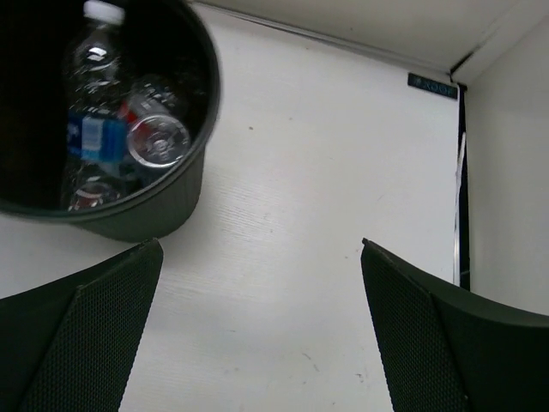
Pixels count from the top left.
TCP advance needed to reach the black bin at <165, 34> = 26.2 cm
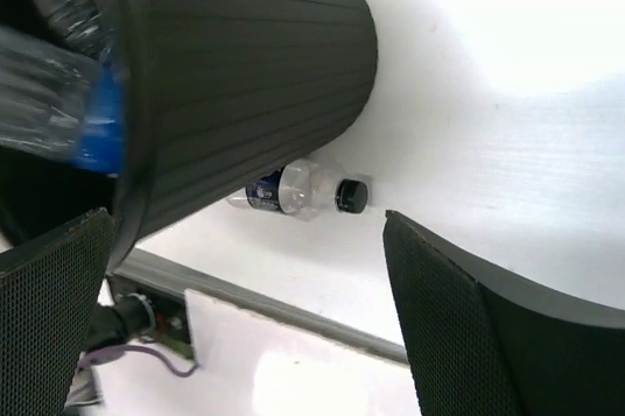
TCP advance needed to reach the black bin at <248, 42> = 13.4 cm
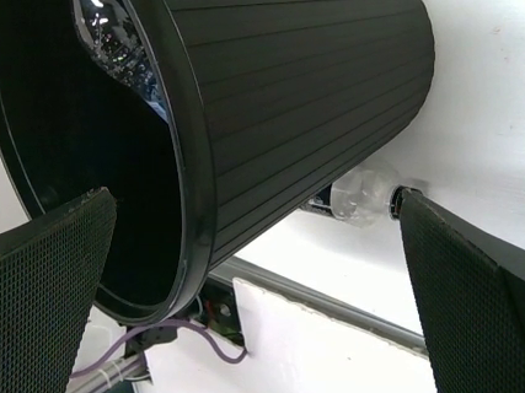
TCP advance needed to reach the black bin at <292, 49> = 11.9 cm
